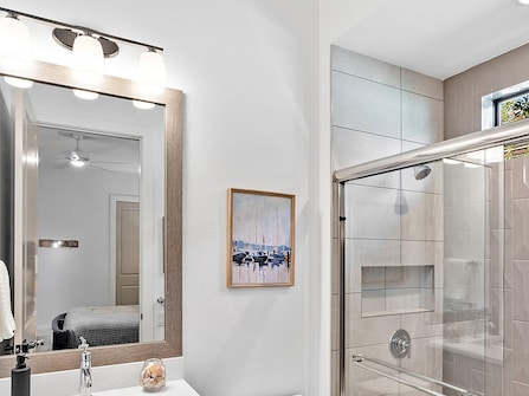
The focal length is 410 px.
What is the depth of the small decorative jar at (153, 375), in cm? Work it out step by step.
Opposite edges: (153, 358), (153, 392)
Real size ≈ 12.3 cm
Size in pixels = 392 - 358 = 34 px
Distance from the camera = focal length · real size / size in pixels = 410 · 12.3 / 34 = 148.3 cm
